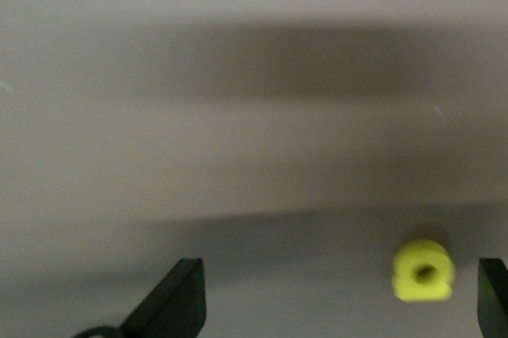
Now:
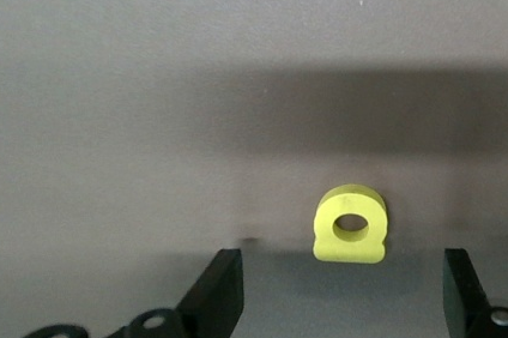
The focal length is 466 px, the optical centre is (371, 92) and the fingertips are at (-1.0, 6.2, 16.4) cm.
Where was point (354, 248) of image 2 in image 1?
[424, 290]
